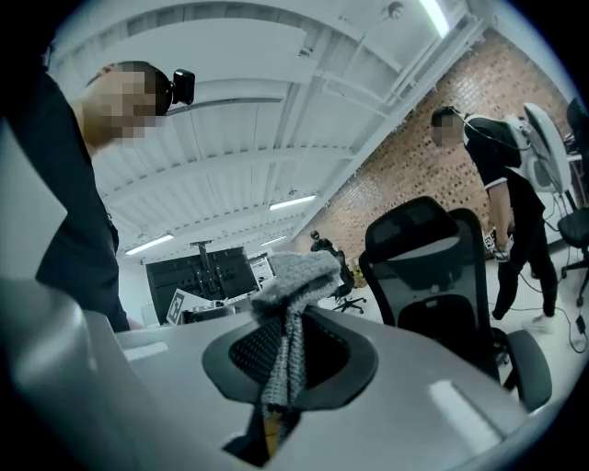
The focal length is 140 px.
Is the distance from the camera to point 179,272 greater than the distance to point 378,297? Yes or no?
Yes
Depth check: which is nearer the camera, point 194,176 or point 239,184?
point 194,176
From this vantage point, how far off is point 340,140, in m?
2.3
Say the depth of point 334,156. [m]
2.5
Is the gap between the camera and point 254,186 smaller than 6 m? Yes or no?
Yes
